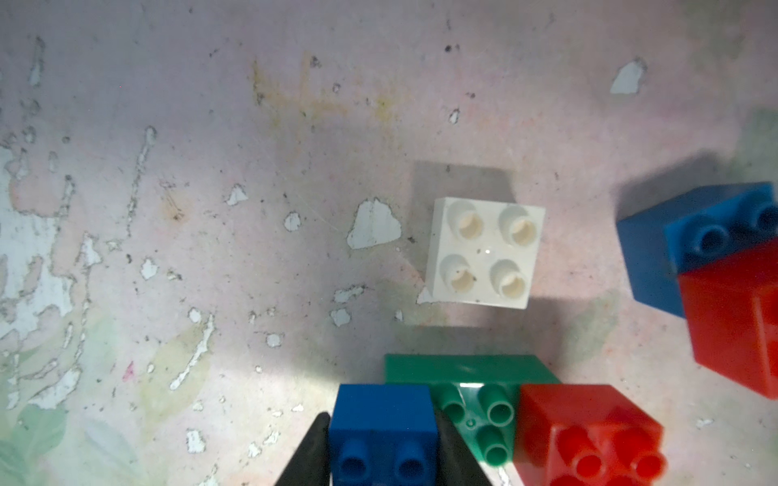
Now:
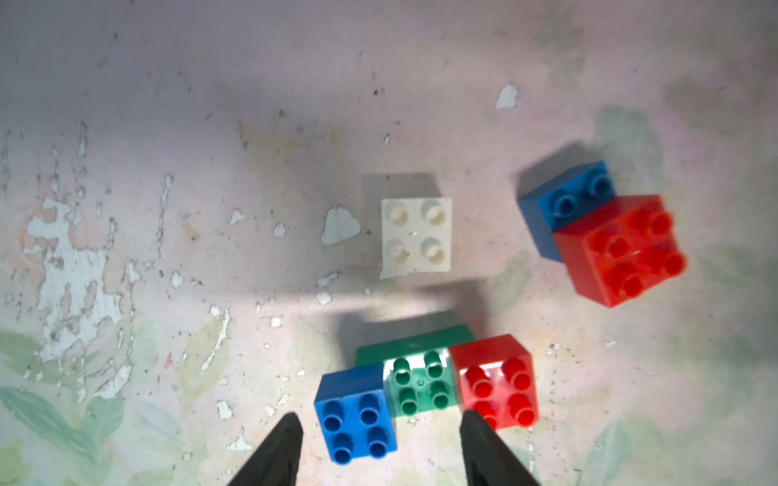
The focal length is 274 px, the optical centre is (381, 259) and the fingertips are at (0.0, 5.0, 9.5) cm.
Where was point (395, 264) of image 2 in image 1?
[453, 290]
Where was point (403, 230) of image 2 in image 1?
[470, 244]
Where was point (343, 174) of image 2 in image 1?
[388, 157]
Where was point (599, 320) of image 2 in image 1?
[696, 390]
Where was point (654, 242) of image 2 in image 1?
out of view
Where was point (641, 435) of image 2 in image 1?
out of view
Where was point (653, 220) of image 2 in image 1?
out of view
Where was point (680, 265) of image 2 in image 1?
out of view
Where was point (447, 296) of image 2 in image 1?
[502, 335]
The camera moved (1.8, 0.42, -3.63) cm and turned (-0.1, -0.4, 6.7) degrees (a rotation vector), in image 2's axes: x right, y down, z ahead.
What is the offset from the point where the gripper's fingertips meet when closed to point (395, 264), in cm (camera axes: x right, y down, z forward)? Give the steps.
Same point in image 1: (453, 290)
Lens distortion: small
Corrected for the turn = (453, 290) rotated by (0.1, 0.4, -6.7) degrees = (458, 281)
Disparity in x = 458 − 395 = 63 px
Pixels from centre = 458 − 381 = 77 px
Depth = (focal length × move right − pixels from centre × move ahead) ÷ disparity = (274 × 1.8 − 77 × (-3.63)) ÷ 63 = (493.2 − (-279.51)) ÷ 63 = 772.71 ÷ 63 = 12.3 cm
Right of the camera = (x − centre x) × depth ÷ focal length = (395 − 381) × 12.3 ÷ 274 = 0.6 cm
Down from the camera = (y − centre y) × depth ÷ focal length = (264 − 259) × 12.3 ÷ 274 = 0.2 cm
Offset = (right, down, depth) − fingertips = (0.6, 0.2, 12.3) − (0.0, 5.0, 9.5) = (0.6, -4.8, 2.8) cm
Between the fingers? no
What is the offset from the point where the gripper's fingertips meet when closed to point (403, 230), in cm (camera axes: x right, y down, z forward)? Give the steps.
Same point in image 1: (470, 244)
Lens distortion: small
Corrected for the turn = (470, 244) rotated by (0.1, 0.4, -6.7) degrees = (470, 233)
Disparity in x = 470 − 403 = 67 px
Pixels from centre = 470 − 381 = 89 px
Depth = (focal length × move right − pixels from centre × move ahead) ÷ disparity = (274 × 1.8 − 89 × (-3.63)) ÷ 67 = (493.2 − (-323.07)) ÷ 67 = 816.27 ÷ 67 = 12.2 cm
Right of the camera = (x − centre x) × depth ÷ focal length = (403 − 381) × 12.2 ÷ 274 = 1.0 cm
Down from the camera = (y − centre y) × depth ÷ focal length = (230 − 259) × 12.2 ÷ 274 = -1.3 cm
Offset = (right, down, depth) − fingertips = (1.0, -1.3, 12.2) − (0.0, 5.0, 9.5) = (1.0, -6.3, 2.7) cm
Between the fingers? no
